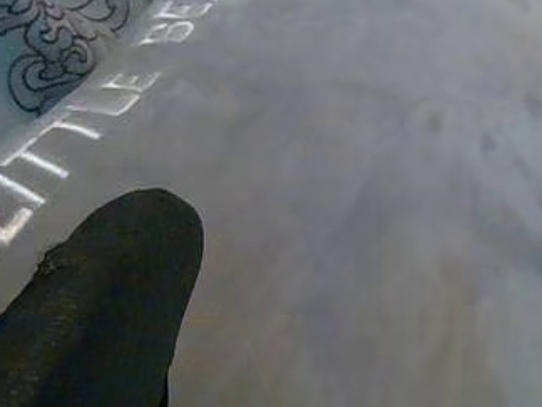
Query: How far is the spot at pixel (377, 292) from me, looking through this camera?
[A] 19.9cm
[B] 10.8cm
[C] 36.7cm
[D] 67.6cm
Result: A
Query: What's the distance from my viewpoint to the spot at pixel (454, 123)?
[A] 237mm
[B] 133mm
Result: A
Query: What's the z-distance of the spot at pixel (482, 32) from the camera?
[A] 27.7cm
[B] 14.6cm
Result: A
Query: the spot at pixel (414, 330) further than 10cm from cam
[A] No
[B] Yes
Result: B
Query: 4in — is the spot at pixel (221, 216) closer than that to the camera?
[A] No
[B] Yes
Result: A
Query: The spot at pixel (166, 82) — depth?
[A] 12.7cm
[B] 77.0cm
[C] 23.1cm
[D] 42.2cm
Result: C
